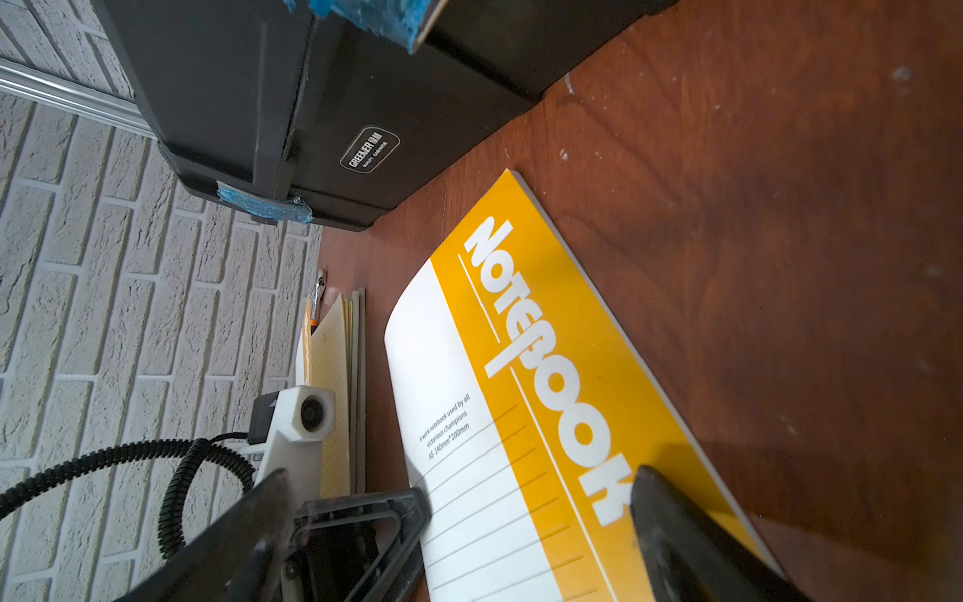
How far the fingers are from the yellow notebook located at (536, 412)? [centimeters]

approx. 4.7 centimetres

